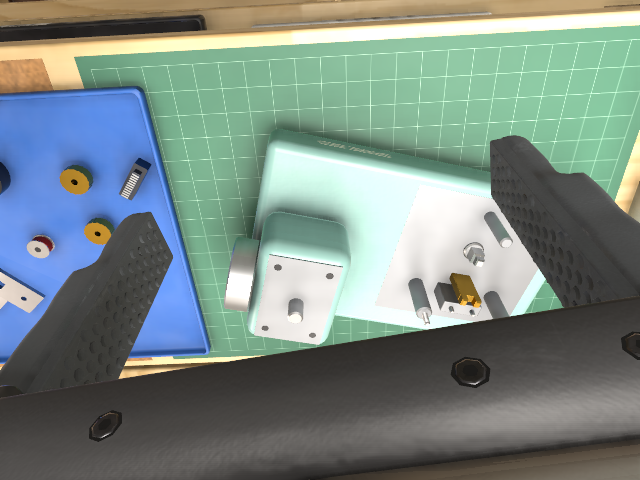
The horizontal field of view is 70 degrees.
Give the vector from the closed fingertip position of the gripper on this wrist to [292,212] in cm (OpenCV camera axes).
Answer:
(-2.3, -1.1, 23.4)

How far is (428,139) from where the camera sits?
39.4cm

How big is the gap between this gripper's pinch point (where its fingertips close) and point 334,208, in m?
0.233

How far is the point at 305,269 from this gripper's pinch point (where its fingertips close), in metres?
0.196

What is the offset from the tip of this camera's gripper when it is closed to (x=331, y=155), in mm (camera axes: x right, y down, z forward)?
(9, -54, 209)

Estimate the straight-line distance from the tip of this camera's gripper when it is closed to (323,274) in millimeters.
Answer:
199

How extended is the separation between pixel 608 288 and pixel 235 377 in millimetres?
67

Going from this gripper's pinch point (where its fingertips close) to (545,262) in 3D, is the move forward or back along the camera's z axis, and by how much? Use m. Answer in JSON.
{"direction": "back", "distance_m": 0.041}

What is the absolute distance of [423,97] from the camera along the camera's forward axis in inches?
14.72

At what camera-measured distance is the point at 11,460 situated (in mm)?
63

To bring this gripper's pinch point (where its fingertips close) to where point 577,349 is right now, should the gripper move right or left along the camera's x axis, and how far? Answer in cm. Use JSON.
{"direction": "right", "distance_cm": 3.2}

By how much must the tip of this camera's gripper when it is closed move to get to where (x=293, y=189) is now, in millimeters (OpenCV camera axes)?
(-21, -29, 222)

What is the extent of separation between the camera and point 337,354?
6.5 centimetres

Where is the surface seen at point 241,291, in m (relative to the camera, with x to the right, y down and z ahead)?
(-0.060, 0.039, 0.351)

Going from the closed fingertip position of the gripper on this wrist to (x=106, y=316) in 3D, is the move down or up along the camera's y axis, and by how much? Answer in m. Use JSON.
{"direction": "down", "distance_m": 0.032}

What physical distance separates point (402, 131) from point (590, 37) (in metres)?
0.155

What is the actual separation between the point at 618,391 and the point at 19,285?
0.539 metres

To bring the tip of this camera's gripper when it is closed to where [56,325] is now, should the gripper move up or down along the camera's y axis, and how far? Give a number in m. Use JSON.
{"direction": "down", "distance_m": 0.033}

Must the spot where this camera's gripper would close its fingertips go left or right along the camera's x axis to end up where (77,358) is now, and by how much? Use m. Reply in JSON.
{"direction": "left", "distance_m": 0.056}

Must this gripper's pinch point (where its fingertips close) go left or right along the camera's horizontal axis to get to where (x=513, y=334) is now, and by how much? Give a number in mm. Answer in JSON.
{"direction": "right", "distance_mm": 26}
